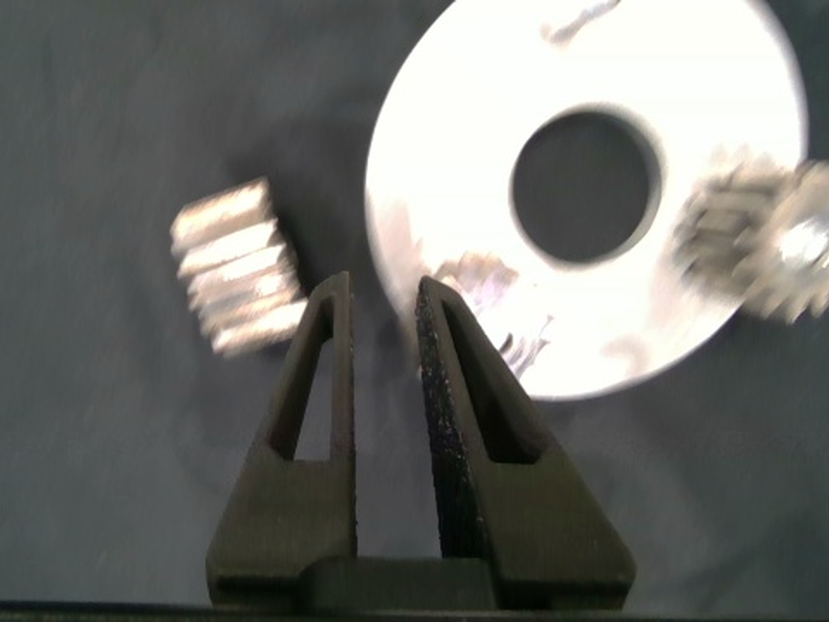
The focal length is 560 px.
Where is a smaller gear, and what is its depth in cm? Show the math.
Position in the image: (235, 266)
Endpoints: (210, 197), (265, 345)
Size in pixels = sqrt((265 - 210)^2 + (345 - 197)^2) = 158 px
Real size: about 4.7 cm
Depth = focal length * real size / size in pixels = 560 * 4.7 / 158 = 16.7 cm
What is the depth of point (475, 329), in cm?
10.6
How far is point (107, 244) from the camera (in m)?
0.18
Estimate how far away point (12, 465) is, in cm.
19.6
